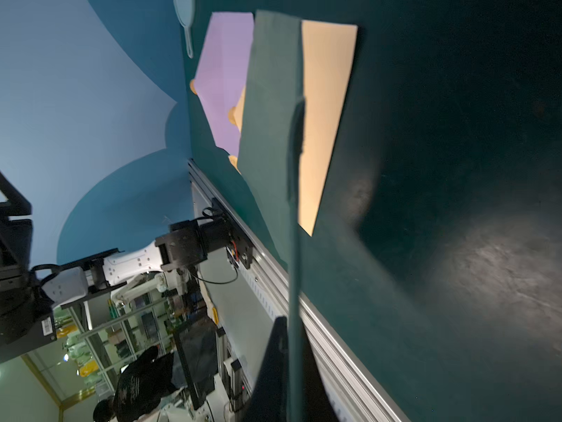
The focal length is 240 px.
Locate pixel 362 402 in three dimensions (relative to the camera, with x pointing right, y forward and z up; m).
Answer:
(0.103, 0.311, -0.224)

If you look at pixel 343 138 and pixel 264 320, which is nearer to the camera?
pixel 343 138

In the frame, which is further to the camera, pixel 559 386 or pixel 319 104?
pixel 319 104

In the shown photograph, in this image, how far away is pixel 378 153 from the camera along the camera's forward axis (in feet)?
0.685

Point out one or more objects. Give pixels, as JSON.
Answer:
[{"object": "dark green envelope", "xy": [271, 109]}]

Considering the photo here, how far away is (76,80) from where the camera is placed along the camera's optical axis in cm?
51.3

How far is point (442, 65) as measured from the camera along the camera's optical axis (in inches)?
6.06

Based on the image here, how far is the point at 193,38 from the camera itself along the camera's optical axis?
19.08 inches

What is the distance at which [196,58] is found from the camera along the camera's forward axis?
499mm

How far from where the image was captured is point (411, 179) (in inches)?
7.49

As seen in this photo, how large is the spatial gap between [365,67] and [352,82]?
1.6 centimetres

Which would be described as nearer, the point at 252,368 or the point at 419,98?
the point at 419,98

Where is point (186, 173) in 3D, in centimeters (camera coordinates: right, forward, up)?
(-30.6, 76.0, 11.6)

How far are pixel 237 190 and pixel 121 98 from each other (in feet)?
1.271

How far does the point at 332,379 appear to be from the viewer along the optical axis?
355 mm

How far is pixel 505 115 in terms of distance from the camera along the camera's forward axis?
0.448 ft

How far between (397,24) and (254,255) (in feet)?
1.355

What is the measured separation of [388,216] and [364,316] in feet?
0.397
